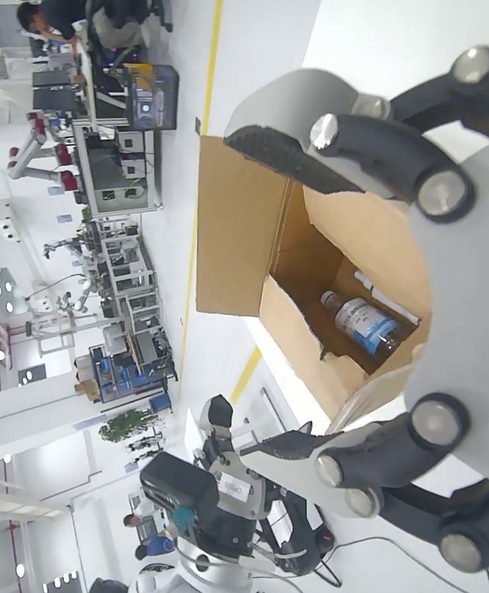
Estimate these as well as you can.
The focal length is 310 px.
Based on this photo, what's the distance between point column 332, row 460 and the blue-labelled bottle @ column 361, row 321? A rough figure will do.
420 millimeters
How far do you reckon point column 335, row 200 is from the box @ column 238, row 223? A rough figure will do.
126 millimeters
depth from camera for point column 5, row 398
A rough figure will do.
4667 millimeters
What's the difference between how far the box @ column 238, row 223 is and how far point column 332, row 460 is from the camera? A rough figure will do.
321 millimeters
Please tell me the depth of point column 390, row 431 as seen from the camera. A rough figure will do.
69 millimeters
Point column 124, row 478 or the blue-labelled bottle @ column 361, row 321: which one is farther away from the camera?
Point column 124, row 478
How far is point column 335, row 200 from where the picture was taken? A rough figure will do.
328 millimeters
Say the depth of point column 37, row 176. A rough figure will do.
3412 millimeters
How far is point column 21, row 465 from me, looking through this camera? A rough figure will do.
5759 millimeters
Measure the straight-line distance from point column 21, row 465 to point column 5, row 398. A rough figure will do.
2180 millimeters
